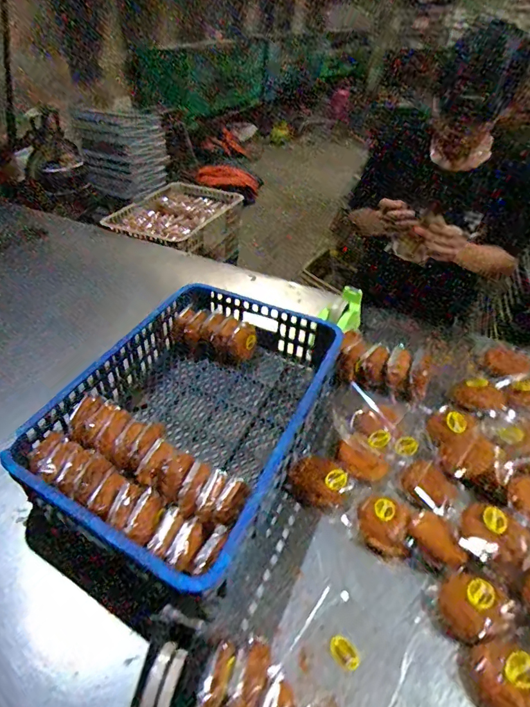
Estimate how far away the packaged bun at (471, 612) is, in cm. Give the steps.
Opposite edges: (468, 572), (468, 644)
True span ≈ 10.3 cm
Span in pixels = 644 - 572 = 72 px
Focal length ≈ 420 px
Distance = focal length · true span / span in pixels = 420 · 10.3 / 72 = 60.1 cm
